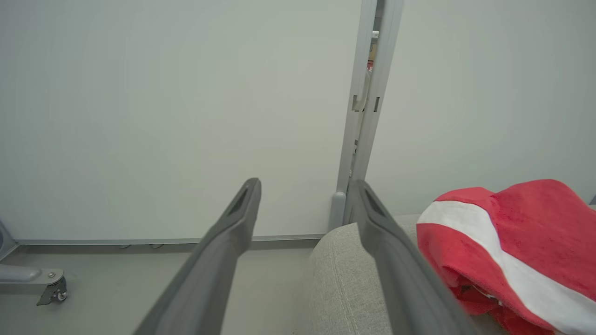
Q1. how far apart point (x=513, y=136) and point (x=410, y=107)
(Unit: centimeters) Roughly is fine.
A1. Looks like 31 centimeters.

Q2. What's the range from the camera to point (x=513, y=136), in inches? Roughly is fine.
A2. I'd say 23 inches.

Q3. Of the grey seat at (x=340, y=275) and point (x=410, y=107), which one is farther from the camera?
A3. It's point (x=410, y=107).

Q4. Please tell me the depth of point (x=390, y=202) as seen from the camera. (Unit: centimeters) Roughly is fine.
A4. 64 centimeters from the camera.

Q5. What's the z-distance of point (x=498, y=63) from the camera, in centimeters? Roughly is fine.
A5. 50 centimeters from the camera.

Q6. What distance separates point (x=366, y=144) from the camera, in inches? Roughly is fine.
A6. Roughly 22 inches.

